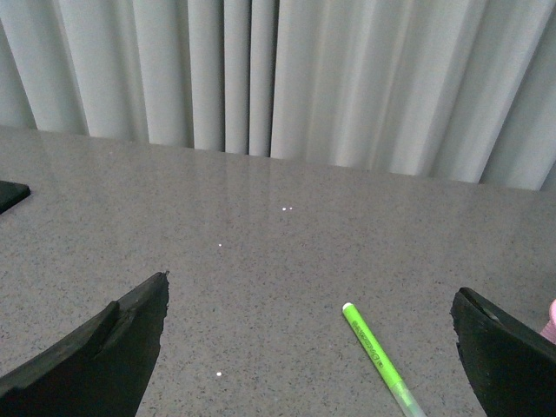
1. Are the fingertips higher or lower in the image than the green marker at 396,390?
Higher.
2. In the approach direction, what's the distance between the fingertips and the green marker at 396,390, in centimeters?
11.0 centimeters.
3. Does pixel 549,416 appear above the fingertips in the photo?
No.
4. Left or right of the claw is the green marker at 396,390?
Right.
